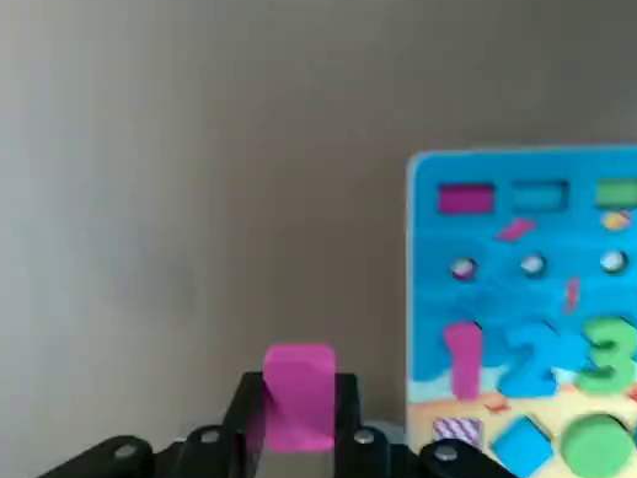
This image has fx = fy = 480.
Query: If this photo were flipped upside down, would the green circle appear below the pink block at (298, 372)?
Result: no
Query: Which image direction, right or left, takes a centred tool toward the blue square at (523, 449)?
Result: right
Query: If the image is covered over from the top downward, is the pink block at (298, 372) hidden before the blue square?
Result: yes
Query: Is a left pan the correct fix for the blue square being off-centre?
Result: no
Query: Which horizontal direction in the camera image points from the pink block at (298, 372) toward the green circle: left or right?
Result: right
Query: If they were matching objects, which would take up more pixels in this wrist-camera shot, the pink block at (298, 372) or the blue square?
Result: the pink block
